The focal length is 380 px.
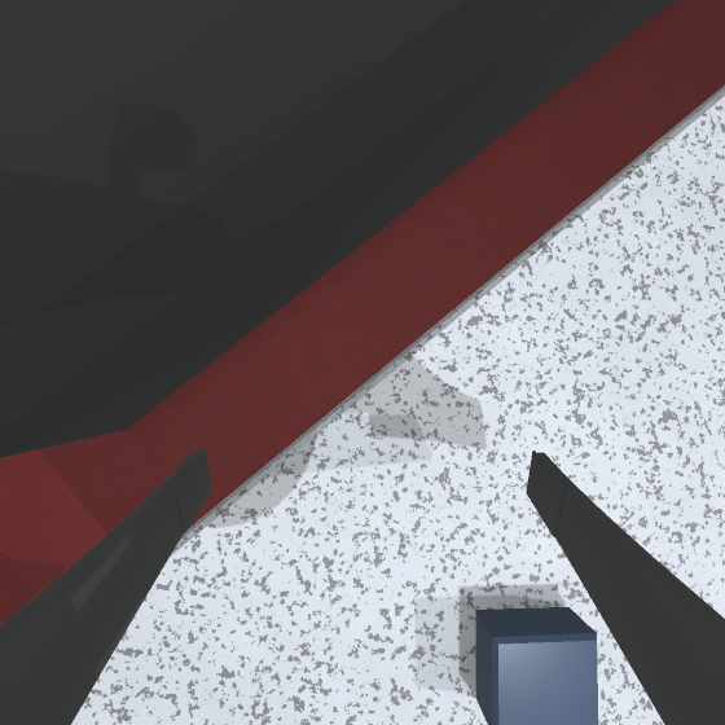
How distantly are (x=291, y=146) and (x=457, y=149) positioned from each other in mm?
491

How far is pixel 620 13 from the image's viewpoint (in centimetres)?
71.1

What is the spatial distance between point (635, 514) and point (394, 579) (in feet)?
0.307

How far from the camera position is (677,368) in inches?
5.79

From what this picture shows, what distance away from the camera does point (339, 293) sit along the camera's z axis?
820 mm

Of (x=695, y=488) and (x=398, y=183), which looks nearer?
(x=695, y=488)

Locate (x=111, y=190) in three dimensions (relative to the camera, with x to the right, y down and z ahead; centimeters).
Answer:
(-16.9, -11.5, 25.5)

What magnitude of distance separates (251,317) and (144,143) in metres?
0.489

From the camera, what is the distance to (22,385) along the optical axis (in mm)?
377

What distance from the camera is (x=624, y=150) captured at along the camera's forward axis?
88.8 cm

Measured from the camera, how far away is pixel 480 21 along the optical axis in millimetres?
396

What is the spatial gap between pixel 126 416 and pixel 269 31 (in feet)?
2.196

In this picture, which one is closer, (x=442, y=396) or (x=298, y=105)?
(x=442, y=396)

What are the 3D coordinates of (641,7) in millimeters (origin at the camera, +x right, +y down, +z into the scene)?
(568, -723, 772)

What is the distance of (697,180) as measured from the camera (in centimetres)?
15.2

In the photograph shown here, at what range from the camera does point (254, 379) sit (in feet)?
2.614

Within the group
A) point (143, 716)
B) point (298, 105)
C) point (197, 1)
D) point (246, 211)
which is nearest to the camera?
point (143, 716)
